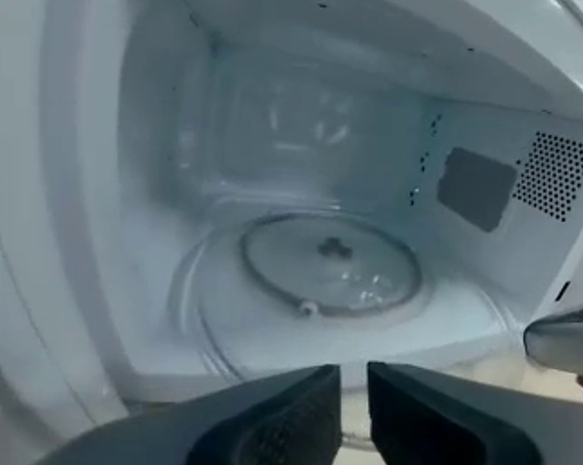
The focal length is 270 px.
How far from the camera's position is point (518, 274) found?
0.602ft

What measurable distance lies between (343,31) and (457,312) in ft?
0.841

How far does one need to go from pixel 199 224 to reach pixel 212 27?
0.591 feet

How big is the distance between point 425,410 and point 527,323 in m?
0.192

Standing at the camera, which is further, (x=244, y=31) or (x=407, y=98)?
(x=407, y=98)

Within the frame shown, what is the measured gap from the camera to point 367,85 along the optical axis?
11.77 inches

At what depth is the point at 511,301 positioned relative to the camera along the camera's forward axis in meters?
0.187

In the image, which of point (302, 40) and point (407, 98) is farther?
point (407, 98)

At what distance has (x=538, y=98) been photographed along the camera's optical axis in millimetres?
140

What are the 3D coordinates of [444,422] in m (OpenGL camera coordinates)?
(0.039, -0.053, -0.057)

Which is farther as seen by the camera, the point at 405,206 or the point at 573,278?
the point at 405,206

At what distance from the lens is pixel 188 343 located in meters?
0.142

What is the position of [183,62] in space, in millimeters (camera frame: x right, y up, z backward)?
(-91, 133, -195)

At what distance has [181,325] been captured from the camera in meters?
0.154

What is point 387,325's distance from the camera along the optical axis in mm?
174

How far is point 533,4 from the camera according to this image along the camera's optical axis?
0.062 m

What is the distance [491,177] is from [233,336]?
262 millimetres

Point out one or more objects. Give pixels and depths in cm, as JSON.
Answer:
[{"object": "turntable plate", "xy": [327, 265], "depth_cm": 23.5}]
